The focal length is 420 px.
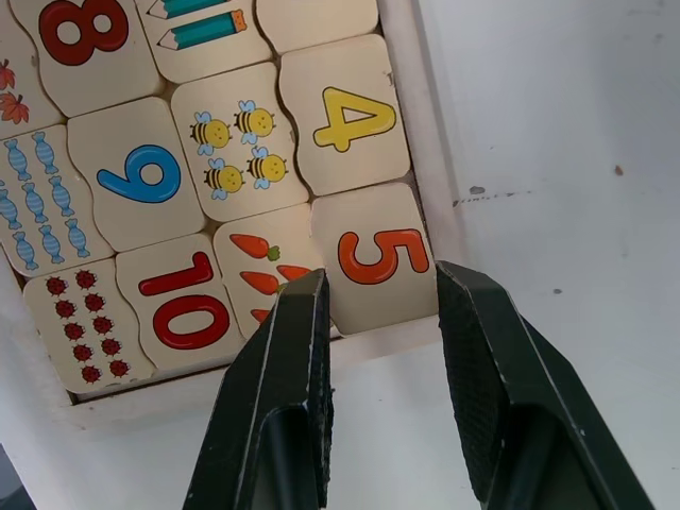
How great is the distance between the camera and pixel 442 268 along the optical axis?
0.099 m

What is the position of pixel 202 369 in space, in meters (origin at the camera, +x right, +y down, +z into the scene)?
(-0.041, 0.033, 0.123)

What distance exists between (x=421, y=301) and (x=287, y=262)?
1.47 inches

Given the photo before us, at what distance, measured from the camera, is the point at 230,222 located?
0.109 meters

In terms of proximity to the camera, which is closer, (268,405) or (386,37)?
(268,405)

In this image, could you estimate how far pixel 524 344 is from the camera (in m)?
0.067

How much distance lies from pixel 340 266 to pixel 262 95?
0.047m

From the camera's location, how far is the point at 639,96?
0.107 m

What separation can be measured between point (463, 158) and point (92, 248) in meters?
0.102

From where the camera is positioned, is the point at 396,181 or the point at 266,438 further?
the point at 396,181

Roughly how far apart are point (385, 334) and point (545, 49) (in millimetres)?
85

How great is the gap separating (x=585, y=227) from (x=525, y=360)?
0.069 meters

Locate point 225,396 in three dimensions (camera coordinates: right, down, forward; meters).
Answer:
(-0.017, 0.021, 0.063)

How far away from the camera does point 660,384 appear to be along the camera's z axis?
0.416ft

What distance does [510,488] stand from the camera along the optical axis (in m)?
0.065

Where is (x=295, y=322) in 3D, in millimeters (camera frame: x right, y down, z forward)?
(-8, 12, 75)

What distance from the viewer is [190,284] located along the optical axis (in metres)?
0.113

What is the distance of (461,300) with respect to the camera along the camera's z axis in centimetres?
8.1

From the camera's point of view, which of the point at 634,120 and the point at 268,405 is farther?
the point at 634,120

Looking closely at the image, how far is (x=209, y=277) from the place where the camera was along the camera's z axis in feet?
0.370

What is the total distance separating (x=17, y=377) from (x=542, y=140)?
16.6 centimetres
